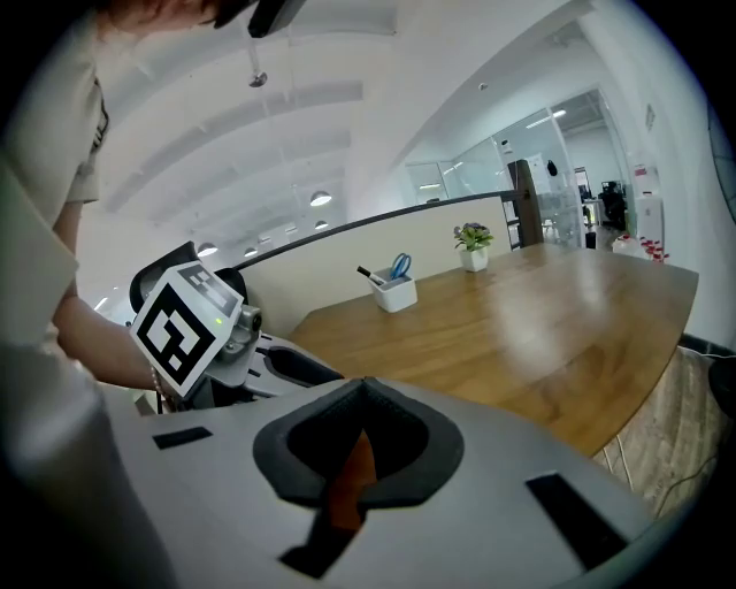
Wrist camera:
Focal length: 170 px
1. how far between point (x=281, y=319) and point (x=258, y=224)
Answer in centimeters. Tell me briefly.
The actual distance between point (x=281, y=319) and point (x=258, y=224) is close to 526.3 cm.
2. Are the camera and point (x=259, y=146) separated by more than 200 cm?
yes
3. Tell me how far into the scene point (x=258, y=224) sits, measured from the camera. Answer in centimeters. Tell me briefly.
Relative to the camera, point (x=258, y=224) sits at a depth of 454.1 cm.
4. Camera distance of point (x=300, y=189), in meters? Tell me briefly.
Point (x=300, y=189) has a depth from the camera of 4.526 m.
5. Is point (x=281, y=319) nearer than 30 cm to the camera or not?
no
